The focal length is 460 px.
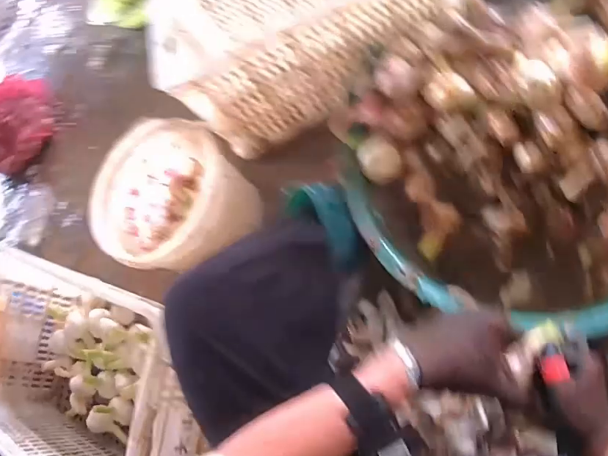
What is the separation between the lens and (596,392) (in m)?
0.323

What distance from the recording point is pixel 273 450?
0.983 ft

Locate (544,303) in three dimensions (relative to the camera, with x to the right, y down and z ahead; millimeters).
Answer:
(328, 98, 552)

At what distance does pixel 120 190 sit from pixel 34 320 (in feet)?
1.270

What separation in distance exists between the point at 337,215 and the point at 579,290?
1.135ft

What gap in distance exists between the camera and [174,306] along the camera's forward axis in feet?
1.428

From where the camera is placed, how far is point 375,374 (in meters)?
0.347

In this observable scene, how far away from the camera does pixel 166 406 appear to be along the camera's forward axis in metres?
0.592

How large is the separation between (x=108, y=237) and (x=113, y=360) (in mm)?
308

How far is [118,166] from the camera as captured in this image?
2.525 feet

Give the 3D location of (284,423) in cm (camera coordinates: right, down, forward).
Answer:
(-1.8, 14.3, 31.5)

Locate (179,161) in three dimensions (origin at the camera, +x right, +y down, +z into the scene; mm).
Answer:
(-254, -140, 896)

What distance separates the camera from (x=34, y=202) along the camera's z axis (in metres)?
1.348

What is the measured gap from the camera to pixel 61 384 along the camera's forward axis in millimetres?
978

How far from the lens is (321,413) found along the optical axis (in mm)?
324
